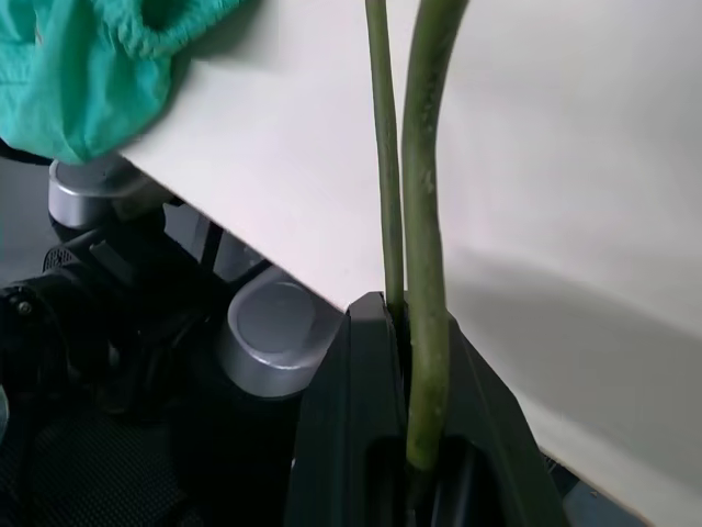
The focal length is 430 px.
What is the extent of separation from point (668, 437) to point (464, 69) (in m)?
0.105

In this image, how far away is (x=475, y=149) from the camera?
0.114 meters

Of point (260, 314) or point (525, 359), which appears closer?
point (525, 359)

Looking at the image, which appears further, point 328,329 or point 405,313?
point 328,329

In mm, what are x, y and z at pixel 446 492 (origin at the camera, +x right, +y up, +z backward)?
(14, -32, -61)

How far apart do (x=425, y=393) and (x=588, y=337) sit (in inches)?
2.77

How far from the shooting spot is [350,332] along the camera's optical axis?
0.077 metres

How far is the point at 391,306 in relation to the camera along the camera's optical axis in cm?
9.1

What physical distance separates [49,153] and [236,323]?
14.7cm

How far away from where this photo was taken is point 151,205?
383mm

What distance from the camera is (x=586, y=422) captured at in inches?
4.53

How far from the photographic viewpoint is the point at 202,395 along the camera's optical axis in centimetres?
30.0

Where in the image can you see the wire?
[422,221]

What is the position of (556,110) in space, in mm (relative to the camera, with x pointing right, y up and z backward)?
(51, 37, -102)

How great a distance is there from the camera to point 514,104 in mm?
106

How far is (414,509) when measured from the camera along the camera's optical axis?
0.063m

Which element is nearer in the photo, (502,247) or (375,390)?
(375,390)

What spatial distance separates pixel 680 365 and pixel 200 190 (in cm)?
16.0
